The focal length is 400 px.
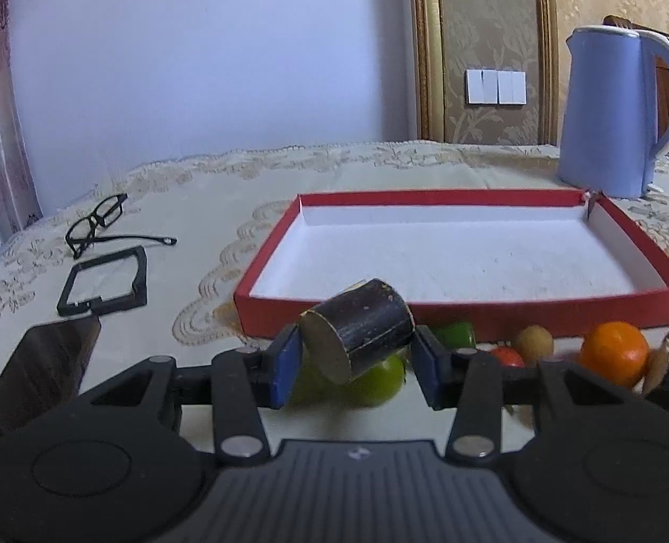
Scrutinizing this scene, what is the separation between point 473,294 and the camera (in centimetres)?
27.7

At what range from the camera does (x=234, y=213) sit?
468 mm

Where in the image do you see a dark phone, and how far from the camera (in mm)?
(35,373), 213 mm

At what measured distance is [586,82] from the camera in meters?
0.394

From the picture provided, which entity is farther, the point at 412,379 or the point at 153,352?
the point at 153,352

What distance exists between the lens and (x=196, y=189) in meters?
0.572

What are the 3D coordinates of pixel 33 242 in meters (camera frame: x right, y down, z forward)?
(-0.441, -0.031, 0.453)

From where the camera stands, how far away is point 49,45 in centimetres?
80.2

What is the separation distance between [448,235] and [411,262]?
60mm

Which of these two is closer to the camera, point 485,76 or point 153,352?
point 153,352

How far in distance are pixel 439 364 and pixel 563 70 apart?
3.735 feet

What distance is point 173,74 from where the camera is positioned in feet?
2.965

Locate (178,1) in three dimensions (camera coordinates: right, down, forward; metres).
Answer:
(-0.428, -0.698, 0.806)

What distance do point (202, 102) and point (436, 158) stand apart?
67.7 centimetres

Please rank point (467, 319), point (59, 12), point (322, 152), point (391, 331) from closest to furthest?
point (391, 331), point (467, 319), point (322, 152), point (59, 12)

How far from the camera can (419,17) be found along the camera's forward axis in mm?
777

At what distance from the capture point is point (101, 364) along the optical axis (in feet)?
0.785

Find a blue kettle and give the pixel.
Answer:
(613, 109)

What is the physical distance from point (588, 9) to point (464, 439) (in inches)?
50.98
